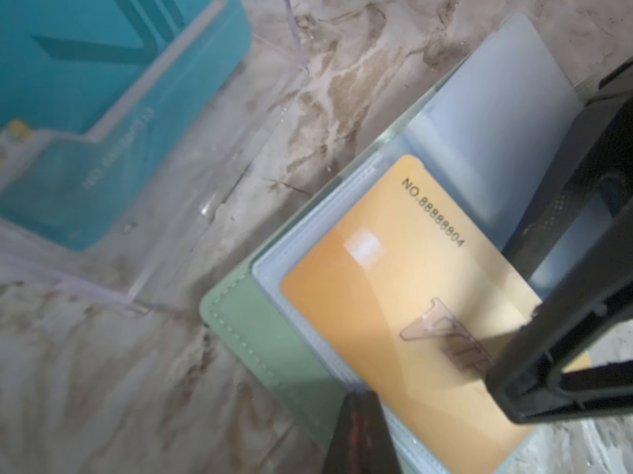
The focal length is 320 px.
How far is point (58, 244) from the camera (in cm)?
8.1
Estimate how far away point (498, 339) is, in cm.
9.5
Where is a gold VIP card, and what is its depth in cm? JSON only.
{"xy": [408, 291], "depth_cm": 9.3}
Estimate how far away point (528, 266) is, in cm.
9.6
